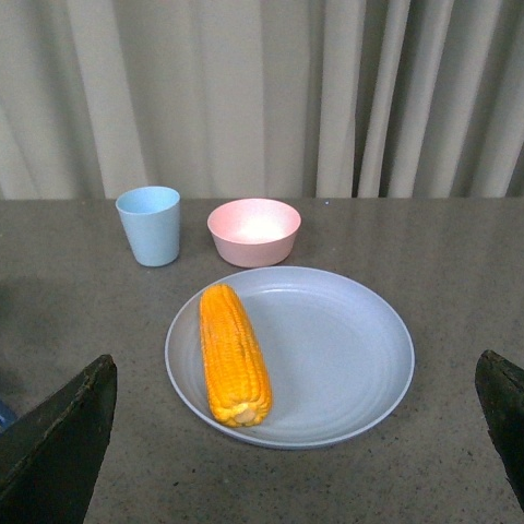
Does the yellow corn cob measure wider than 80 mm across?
nope
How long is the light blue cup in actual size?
approximately 101 mm
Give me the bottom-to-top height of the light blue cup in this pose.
approximately 81 mm
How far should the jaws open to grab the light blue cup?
approximately 65 mm
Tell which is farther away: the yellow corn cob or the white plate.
the white plate
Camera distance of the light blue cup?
approximately 498 mm
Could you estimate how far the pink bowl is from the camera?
approximately 603 mm
